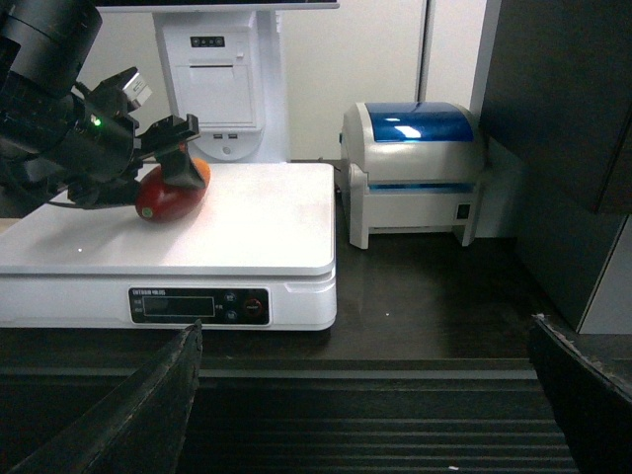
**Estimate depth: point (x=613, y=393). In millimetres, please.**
74

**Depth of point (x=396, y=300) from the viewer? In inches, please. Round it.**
18

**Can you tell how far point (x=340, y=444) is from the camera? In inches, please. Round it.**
17

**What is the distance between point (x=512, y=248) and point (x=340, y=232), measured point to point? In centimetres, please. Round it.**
24

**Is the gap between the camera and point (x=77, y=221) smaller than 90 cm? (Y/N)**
Y

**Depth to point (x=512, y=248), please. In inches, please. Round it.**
22

